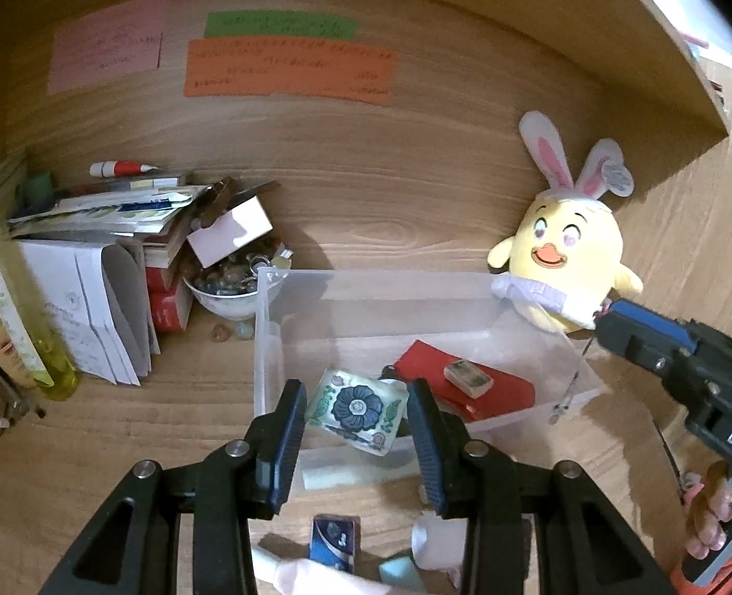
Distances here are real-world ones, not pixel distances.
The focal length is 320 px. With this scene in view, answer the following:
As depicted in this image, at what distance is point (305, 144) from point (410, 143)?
114mm

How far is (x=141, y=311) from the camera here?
0.216 m

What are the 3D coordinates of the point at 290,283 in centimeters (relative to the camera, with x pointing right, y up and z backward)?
(-6.3, 1.2, -25.9)

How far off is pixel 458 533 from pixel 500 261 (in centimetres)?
35.8

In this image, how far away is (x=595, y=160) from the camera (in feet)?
1.037

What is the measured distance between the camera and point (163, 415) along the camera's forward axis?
0.203 m

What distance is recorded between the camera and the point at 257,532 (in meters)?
0.153

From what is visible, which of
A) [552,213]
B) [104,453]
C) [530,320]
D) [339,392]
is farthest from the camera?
[552,213]

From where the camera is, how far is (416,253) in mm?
409

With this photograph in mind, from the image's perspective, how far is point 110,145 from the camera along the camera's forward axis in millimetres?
223

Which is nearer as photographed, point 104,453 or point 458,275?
point 104,453

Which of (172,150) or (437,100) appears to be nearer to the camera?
(172,150)

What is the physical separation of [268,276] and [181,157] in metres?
0.167

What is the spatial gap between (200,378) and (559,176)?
18.14 inches

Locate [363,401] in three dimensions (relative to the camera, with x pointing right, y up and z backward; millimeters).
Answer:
(-1, -39, -116)

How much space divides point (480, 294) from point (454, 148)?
0.171 meters

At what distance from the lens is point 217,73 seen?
0.224 m

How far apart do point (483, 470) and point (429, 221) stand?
13.83 inches

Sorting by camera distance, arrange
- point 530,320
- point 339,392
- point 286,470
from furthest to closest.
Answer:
point 530,320
point 339,392
point 286,470

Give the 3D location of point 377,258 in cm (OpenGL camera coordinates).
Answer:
(1.5, 4.8, -40.0)

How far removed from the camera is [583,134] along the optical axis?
13.44 inches

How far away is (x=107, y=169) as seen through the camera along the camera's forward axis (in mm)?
226

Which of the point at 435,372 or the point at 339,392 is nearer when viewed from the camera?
the point at 339,392
